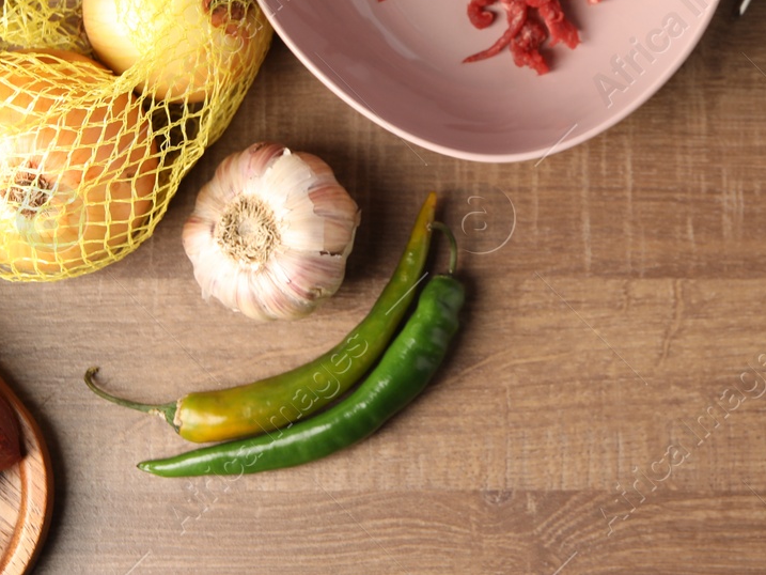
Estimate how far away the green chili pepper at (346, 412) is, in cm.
89.2
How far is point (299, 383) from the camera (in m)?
0.90
